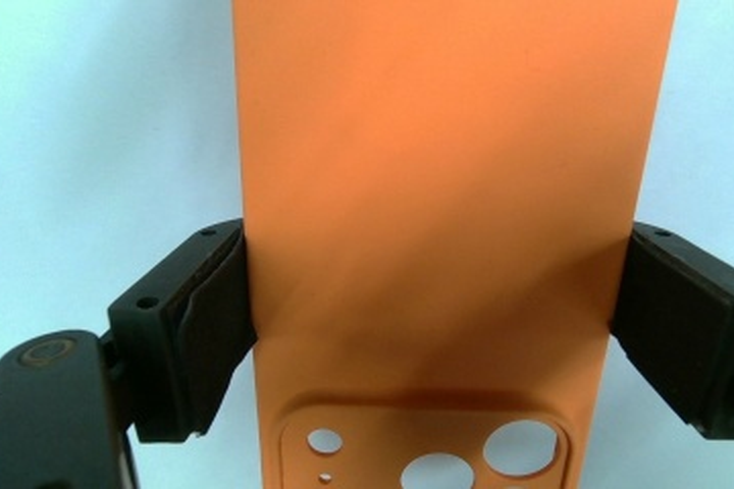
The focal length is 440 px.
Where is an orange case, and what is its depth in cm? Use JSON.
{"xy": [447, 117], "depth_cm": 7.3}
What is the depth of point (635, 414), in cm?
14.4
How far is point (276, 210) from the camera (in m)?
0.078
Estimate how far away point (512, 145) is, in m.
0.074
